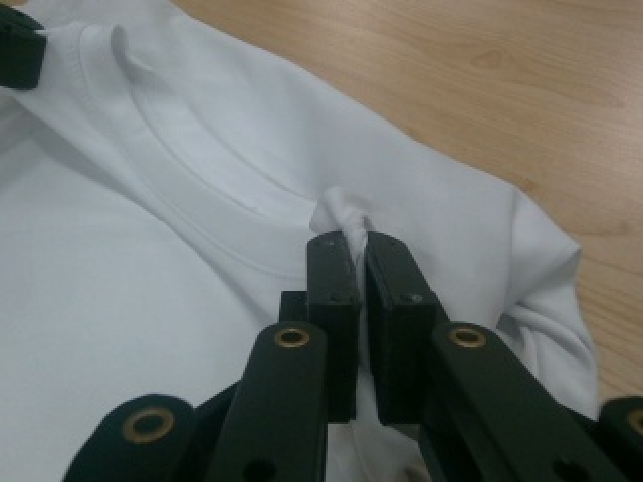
* **range to the collar at (x=193, y=191):** 16.6 centimetres
* **the surface at (x=51, y=280) → the collar at (x=193, y=191) length:** 6.3 centimetres
* **greater camera distance (the surface at (x=266, y=320), the surface at (x=521, y=308)):** the surface at (x=266, y=320)
* **camera-to-surface at (x=352, y=266) distance:** 8.9 centimetres
* **which farther the surface at (x=527, y=37) or the surface at (x=173, y=368):** the surface at (x=527, y=37)
* **the surface at (x=284, y=165) range from camera:** 16.8 centimetres
* **the surface at (x=51, y=280) camera range:** 16.2 centimetres
* **the surface at (x=352, y=266) to the surface at (x=521, y=308) straight line:** 5.3 centimetres
